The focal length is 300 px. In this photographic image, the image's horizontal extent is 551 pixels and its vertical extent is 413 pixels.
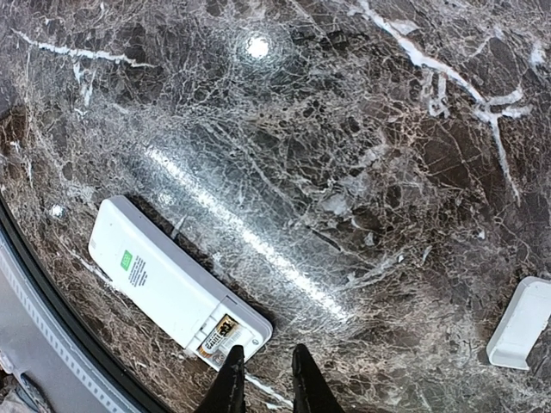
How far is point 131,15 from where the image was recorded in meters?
0.160

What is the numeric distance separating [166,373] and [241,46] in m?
0.250

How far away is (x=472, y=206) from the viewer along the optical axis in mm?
120

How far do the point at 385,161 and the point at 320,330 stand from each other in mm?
101

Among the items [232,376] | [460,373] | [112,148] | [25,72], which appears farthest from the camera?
[25,72]

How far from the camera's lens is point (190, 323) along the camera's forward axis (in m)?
0.168

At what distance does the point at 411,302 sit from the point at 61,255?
0.948 ft

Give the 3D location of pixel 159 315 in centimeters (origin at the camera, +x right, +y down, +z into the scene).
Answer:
(-7.0, 7.1, 17.5)

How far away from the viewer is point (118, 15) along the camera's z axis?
0.163m

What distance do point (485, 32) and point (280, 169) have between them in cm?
13.1

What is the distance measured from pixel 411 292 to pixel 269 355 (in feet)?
0.320

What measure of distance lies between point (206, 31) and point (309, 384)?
0.568 ft

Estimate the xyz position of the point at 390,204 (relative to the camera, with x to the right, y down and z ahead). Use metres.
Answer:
(0.059, -0.001, 0.134)

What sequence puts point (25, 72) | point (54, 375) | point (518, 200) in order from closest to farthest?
1. point (518, 200)
2. point (25, 72)
3. point (54, 375)

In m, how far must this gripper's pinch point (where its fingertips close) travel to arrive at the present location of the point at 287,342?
0.082

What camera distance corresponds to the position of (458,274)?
12.8cm

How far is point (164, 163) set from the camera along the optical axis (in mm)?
171

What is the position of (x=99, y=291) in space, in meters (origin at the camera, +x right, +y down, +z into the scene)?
(-0.145, 0.073, 0.220)

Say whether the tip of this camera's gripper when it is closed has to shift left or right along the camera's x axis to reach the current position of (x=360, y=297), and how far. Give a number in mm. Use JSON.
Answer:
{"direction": "right", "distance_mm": 49}

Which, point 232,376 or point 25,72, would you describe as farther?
point 25,72

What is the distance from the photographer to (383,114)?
127mm

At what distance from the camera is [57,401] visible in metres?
0.352

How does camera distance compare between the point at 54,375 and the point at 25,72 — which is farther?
the point at 54,375

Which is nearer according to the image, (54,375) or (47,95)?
(47,95)

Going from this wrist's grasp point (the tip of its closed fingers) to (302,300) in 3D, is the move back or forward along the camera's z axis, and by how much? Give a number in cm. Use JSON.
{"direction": "forward", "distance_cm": 6.6}

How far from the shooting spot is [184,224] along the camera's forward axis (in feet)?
0.574

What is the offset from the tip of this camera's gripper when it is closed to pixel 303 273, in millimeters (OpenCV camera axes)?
(19, -16, 62)
